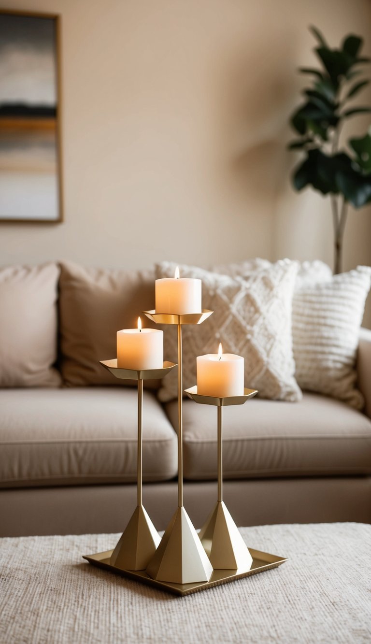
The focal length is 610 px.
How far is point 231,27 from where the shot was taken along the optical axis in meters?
2.90

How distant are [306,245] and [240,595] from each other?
2285 millimetres

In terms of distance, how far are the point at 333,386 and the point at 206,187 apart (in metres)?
1.22

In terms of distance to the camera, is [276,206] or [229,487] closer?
[229,487]

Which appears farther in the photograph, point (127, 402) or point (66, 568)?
point (127, 402)

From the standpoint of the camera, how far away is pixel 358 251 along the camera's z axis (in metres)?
3.18

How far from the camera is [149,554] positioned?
1099 mm

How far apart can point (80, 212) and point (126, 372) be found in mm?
1894

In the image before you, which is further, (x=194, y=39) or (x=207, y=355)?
(x=194, y=39)

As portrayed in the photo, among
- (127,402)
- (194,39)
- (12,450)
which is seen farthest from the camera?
(194,39)

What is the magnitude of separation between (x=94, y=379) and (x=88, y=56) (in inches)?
58.9

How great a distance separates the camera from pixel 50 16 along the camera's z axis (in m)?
2.70

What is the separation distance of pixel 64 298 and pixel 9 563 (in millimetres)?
1379

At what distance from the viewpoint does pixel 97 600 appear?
1003mm

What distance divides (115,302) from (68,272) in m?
0.25

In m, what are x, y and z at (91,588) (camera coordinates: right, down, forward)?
(-0.16, 0.46, 1.05)

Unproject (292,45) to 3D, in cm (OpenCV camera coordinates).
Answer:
(52, -135, 298)

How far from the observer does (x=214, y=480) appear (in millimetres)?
1896

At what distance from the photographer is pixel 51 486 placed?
5.94 ft

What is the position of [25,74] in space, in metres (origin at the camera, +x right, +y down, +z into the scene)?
(-0.71, -1.10, 2.70)

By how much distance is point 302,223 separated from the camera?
10.1 feet

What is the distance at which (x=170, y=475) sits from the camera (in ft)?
6.05

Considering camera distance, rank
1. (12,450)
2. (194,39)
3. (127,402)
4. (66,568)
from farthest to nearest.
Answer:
(194,39)
(127,402)
(12,450)
(66,568)
